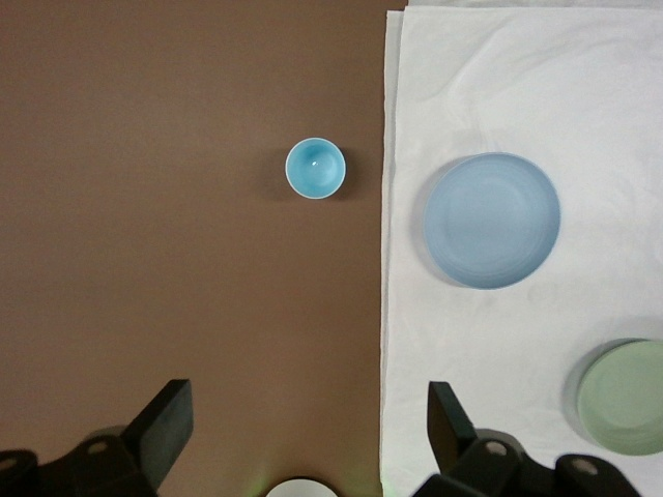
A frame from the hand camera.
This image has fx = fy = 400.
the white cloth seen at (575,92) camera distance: 56 cm
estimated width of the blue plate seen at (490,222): 20 cm
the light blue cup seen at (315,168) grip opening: 8 cm
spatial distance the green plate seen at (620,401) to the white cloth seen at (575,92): 49 cm
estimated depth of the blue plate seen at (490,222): 59 cm
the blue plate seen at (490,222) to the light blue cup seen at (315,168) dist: 27 cm
